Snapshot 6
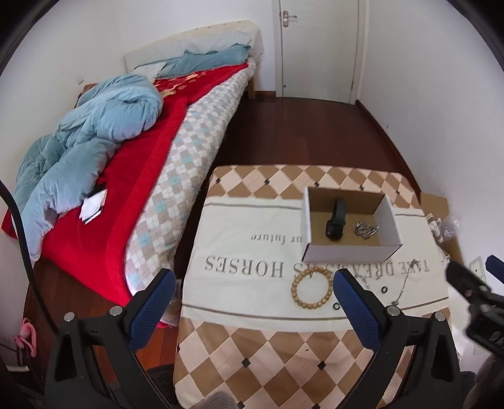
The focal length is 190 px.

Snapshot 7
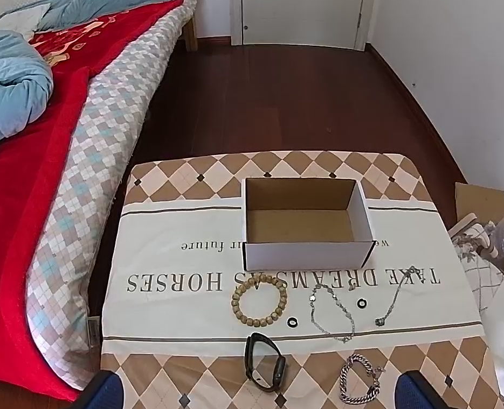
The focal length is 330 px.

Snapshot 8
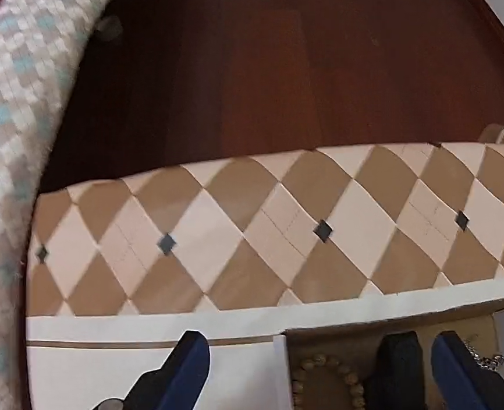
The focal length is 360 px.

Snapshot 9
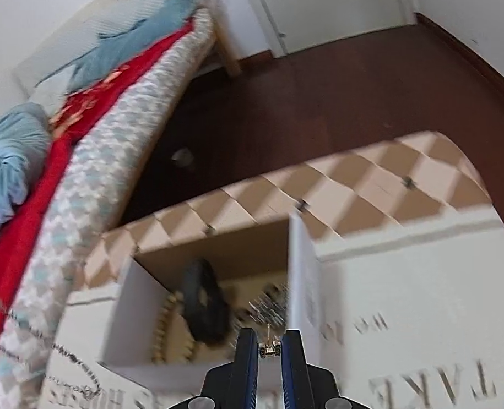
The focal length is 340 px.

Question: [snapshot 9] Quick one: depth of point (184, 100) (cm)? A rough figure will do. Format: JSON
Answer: {"value_cm": 217}

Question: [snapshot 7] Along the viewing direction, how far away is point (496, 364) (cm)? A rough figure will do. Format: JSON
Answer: {"value_cm": 58}

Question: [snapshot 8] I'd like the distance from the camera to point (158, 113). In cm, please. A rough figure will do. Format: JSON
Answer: {"value_cm": 91}

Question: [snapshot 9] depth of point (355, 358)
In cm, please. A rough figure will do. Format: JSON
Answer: {"value_cm": 24}

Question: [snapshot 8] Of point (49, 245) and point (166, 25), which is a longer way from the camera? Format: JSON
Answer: {"value": "point (166, 25)"}

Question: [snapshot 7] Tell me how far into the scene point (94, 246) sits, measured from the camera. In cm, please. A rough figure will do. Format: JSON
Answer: {"value_cm": 56}

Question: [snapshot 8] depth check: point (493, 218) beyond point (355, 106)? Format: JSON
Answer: {"value": false}

